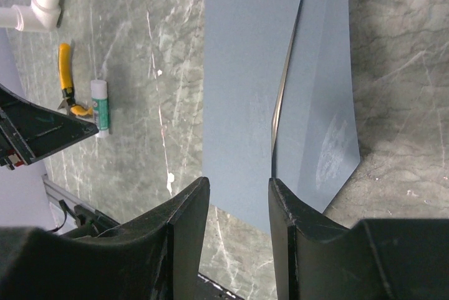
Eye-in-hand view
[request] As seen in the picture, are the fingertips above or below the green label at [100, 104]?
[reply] Below
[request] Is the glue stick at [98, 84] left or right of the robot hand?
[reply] Left
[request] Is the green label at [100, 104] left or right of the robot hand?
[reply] Left
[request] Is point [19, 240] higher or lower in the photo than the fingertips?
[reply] Lower
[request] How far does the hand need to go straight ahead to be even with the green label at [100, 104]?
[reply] 20.8 cm
